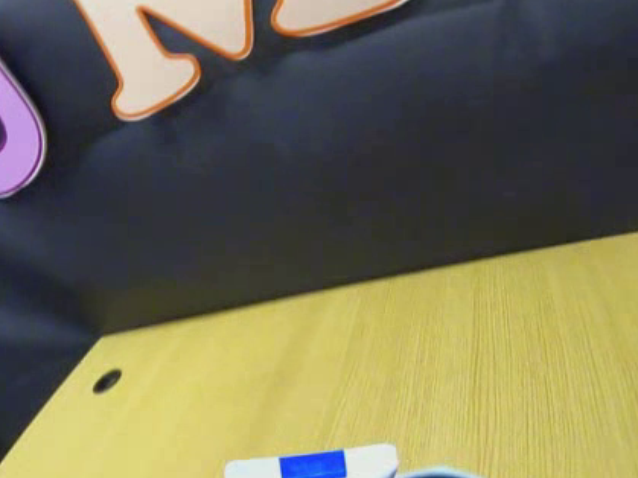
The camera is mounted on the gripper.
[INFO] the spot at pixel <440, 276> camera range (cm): 56.6
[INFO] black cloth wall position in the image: <291, 174>
